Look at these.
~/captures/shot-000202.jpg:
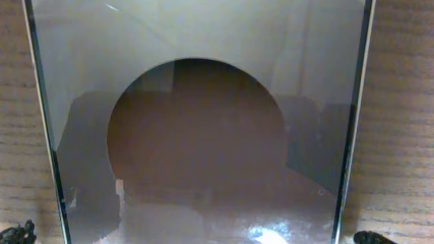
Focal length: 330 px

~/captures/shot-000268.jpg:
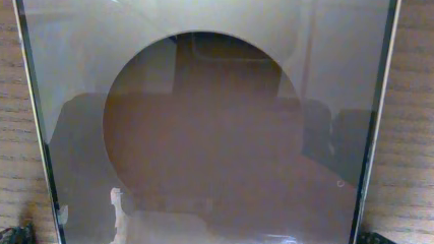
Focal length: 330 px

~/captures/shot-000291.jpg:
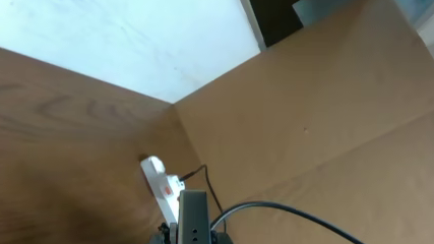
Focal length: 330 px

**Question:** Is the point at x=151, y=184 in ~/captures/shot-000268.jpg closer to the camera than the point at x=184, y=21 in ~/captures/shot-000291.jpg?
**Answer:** Yes

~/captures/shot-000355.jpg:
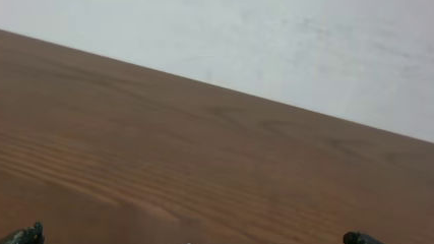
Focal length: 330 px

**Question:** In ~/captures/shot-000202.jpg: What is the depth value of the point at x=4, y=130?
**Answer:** ~90 mm

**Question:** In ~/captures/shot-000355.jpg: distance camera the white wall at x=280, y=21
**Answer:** ~556 mm

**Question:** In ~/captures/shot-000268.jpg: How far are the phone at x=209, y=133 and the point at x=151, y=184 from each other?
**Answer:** ~21 mm

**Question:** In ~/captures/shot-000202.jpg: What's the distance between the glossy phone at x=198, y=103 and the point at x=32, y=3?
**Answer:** ~47 mm

